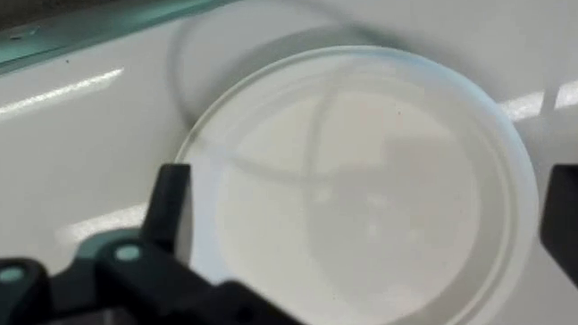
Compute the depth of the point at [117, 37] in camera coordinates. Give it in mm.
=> 375
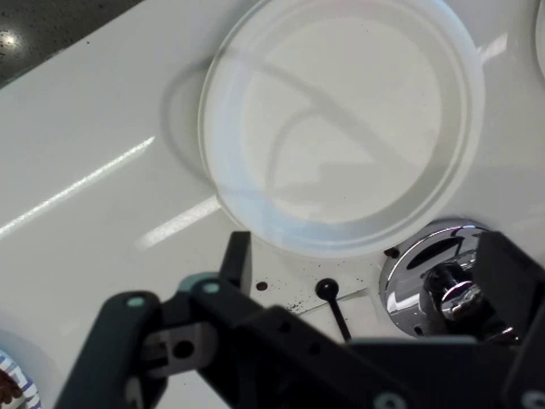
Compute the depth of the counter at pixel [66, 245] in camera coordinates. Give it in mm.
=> 350
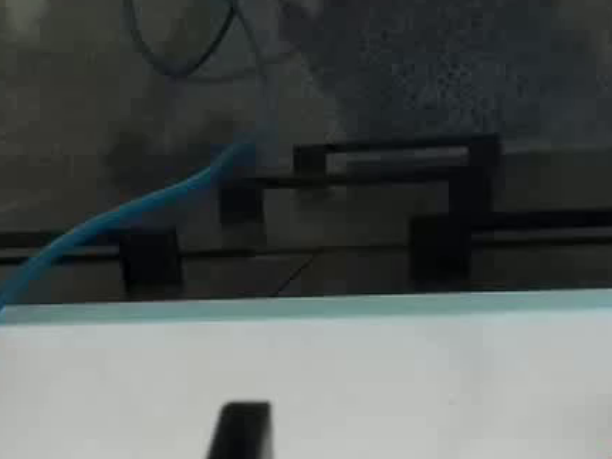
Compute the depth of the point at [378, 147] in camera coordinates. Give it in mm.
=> 1223
